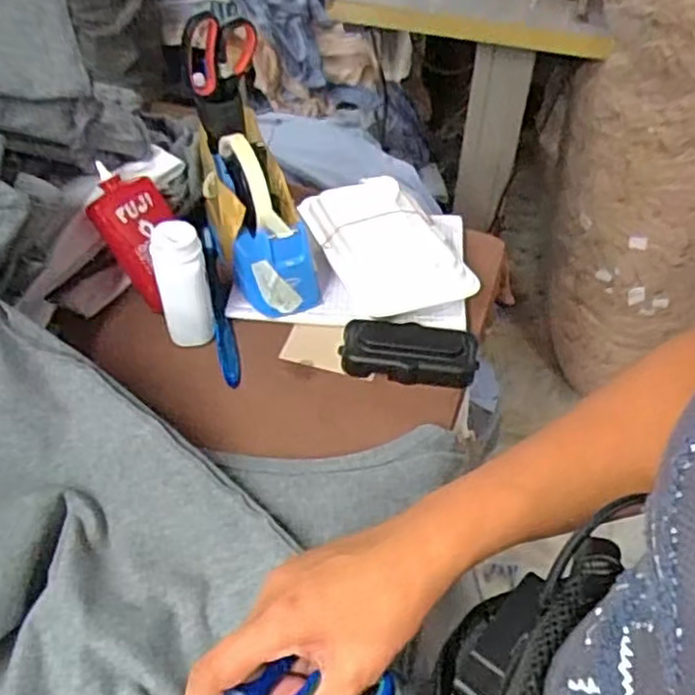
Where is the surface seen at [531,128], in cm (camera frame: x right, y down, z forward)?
(44.6, -53.1, 170.7)

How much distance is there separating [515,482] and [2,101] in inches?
16.71

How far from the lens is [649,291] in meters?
1.40

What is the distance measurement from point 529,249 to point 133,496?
1.64 metres

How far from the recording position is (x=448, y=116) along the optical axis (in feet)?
6.10

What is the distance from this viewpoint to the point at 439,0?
1329mm

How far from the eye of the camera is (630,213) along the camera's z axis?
1.31 meters

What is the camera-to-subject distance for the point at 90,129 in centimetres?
56.8

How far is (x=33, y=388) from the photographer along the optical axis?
46.0 cm

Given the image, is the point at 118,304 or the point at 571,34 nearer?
the point at 118,304

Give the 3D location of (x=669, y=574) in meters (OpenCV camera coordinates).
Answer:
(0.093, 0.065, 0.199)

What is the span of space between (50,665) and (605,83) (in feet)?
4.01

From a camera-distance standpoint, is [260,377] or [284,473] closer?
[284,473]

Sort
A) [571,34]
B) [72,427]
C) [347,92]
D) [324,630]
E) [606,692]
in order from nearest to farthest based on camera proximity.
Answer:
[606,692] → [324,630] → [72,427] → [571,34] → [347,92]

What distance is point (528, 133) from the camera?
5.620ft

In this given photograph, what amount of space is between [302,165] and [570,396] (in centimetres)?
98.1

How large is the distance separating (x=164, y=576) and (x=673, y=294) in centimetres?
124.5

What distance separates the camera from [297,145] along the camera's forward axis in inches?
36.98

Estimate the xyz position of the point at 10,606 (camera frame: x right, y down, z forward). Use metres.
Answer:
(-0.185, 0.143, 0.413)

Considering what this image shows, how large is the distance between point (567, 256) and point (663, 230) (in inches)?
10.06

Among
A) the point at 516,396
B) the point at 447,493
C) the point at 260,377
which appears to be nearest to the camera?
the point at 447,493

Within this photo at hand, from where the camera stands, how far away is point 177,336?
0.58 metres
